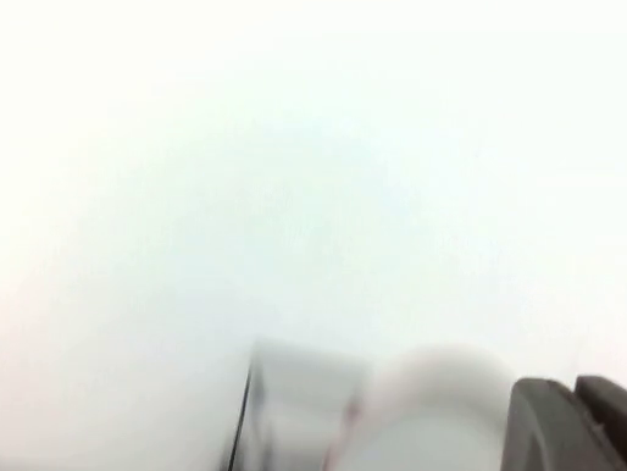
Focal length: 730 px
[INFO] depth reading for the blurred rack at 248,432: 73.1 cm.
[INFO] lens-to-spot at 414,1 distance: 64.7 cm.
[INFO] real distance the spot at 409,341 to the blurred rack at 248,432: 18.4 cm.
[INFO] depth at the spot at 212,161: 65.8 cm.
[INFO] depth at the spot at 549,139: 69.6 cm.
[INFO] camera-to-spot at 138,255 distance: 66.9 cm.
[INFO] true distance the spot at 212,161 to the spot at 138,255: 11.1 cm.
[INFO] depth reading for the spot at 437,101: 67.4 cm.
